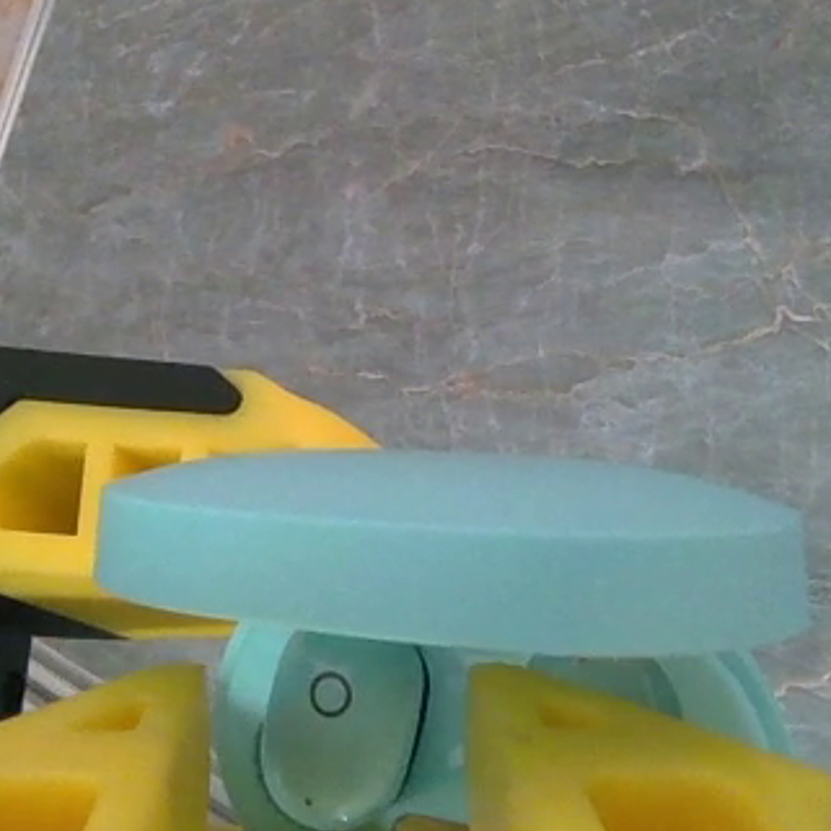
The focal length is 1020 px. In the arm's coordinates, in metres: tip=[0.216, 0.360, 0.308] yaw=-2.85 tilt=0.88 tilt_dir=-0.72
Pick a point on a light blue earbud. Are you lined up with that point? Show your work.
Light blue earbud: pixel (330, 731)
Spot straight below the gripper: (395, 702)
Offset right in the image ≈ -0.007 m
Offset up in the image ≈ -0.003 m
Image right, in the arm's axes = (cos(yaw), sin(yaw)) = (cos(-2.85), sin(-2.85)) = (-0.958, -0.287)
Image up, in the arm's axes = (-sin(yaw), cos(yaw)) = (0.287, -0.958)
Move = offset right · image right + offset up · image up = -0.007 · (-0.958, -0.287) + (-0.003) · (0.287, -0.958) = (0.006, 0.005) m
Target = tip + move = (0.216, 0.360) + (0.006, 0.005) = (0.222, 0.365) m
Length of the move = √(0.006² + 0.005²) = 0.008 m
Lined up (within 0.02 m)? 0.008 < 0.02, so yes
